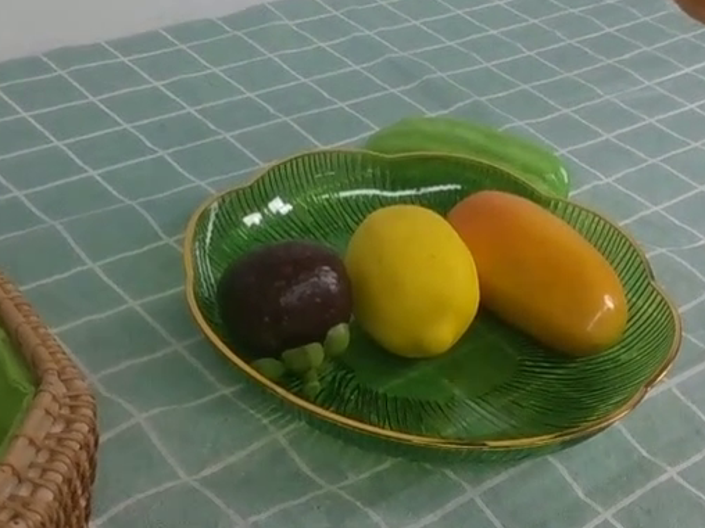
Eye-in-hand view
> Estimate the distance between the camera and pixel (165, 104). Round it.
79 cm
> Compute the norm of the vector from pixel (394, 215) to pixel (63, 440). Round it.
27 cm
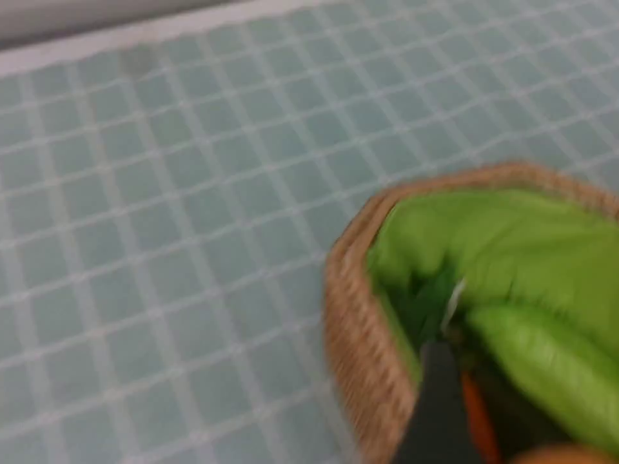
> Estimate the distance between the camera and pixel (407, 285). Round it.
33 cm
> Compute the norm of the vector from pixel (467, 161) to pixel (118, 441). Round it.
33 cm
